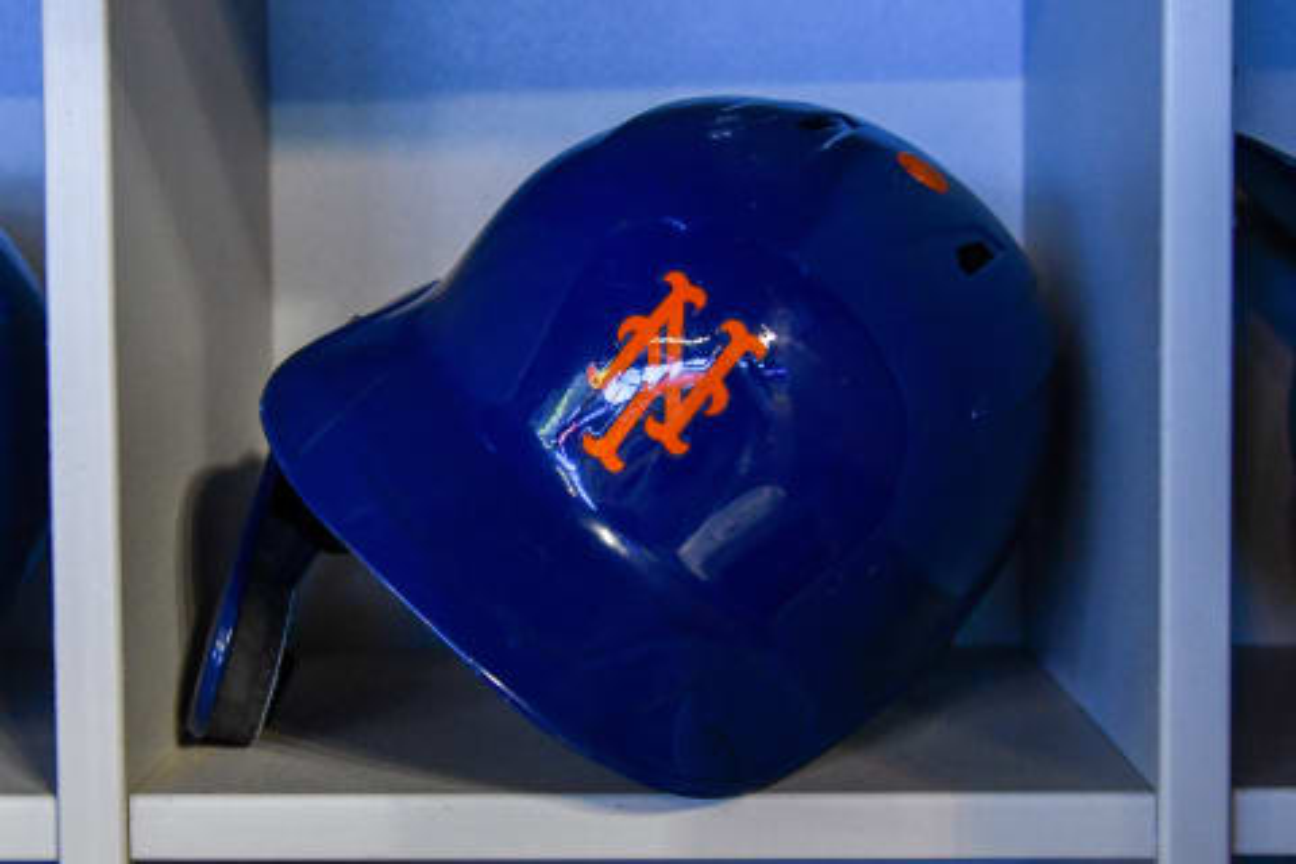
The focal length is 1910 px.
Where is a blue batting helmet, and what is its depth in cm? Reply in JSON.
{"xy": [668, 441], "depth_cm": 63.3}
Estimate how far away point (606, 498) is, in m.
0.639
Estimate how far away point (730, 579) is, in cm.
64.1
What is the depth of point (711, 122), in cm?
69.4
